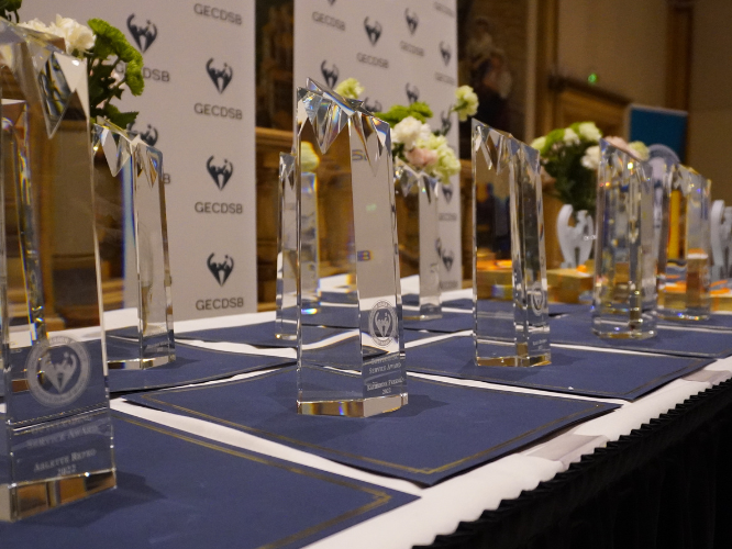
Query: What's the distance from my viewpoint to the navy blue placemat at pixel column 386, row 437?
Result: 22.0 inches
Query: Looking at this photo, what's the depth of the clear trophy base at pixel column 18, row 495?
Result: 17.7 inches
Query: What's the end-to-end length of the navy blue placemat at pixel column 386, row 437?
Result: 12.6 inches
